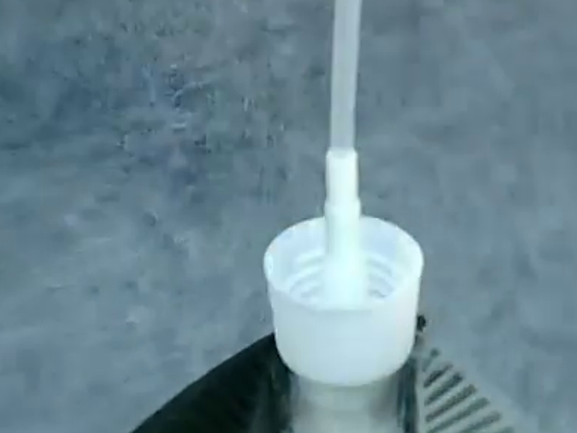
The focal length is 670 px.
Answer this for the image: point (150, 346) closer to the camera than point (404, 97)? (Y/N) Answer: N
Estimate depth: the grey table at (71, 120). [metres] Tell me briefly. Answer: 0.173 m or so.
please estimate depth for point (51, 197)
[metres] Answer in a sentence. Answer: It's 0.179 m away.
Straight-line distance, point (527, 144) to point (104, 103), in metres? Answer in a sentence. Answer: It's about 0.104 m.
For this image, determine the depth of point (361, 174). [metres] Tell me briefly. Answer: Approximately 0.165 m.
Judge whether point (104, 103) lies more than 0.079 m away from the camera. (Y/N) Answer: Y
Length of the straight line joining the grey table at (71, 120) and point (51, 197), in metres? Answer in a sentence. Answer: It's about 0.022 m.
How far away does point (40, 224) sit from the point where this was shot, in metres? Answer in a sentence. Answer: It's about 0.182 m away.
